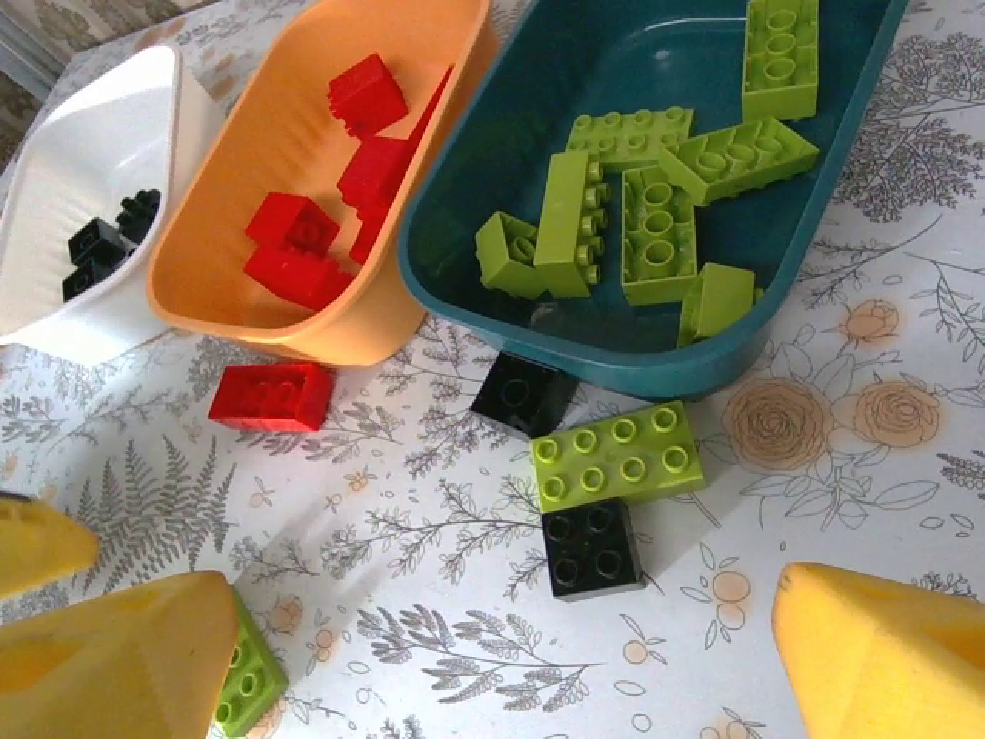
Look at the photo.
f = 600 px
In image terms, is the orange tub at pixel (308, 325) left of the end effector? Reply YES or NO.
YES

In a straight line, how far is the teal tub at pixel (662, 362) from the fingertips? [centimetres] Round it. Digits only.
12

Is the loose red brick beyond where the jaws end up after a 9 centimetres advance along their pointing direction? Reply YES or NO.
YES

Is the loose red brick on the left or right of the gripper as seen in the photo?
left

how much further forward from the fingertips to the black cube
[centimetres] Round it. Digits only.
16

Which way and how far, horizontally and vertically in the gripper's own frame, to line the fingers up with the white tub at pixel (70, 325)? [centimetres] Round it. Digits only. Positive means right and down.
-26, 6

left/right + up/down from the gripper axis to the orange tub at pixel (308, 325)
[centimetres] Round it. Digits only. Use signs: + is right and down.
-8, 2

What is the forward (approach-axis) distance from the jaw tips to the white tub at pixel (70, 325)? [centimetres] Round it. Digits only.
28

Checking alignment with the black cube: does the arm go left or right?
right

